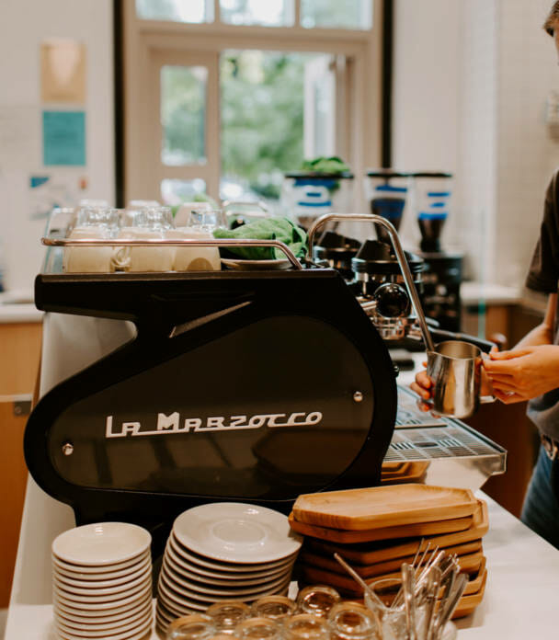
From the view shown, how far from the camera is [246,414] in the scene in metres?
1.02

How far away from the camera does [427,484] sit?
1.16 metres

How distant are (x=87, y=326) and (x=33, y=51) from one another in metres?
2.25

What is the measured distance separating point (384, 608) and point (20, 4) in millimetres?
3327

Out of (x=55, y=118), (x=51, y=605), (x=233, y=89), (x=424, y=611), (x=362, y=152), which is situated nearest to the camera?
(x=424, y=611)

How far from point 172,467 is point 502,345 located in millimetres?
2011

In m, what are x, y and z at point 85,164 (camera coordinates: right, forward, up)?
(-0.92, 3.48, 0.74)

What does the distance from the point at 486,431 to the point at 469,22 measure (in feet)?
7.53

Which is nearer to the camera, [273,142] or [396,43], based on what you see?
[396,43]

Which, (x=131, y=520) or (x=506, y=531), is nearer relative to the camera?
(x=131, y=520)

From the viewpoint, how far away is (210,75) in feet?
12.5

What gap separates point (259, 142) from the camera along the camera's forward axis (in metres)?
11.2

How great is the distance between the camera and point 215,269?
1128mm

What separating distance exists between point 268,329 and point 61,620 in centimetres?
44

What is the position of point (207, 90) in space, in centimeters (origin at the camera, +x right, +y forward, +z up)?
(-38, 384, 120)

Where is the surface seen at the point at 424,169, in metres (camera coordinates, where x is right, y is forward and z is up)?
(0.76, 3.87, 0.79)

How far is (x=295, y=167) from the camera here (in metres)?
10.6

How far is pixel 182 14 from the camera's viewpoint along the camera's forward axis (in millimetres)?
3725

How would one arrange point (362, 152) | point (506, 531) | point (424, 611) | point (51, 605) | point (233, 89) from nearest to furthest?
point (424, 611) < point (51, 605) < point (506, 531) < point (362, 152) < point (233, 89)

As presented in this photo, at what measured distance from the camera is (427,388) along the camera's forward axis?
3.78 ft

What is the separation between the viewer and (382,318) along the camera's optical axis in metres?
1.23

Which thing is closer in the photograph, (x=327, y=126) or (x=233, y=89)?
(x=327, y=126)

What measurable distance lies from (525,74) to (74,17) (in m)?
2.13
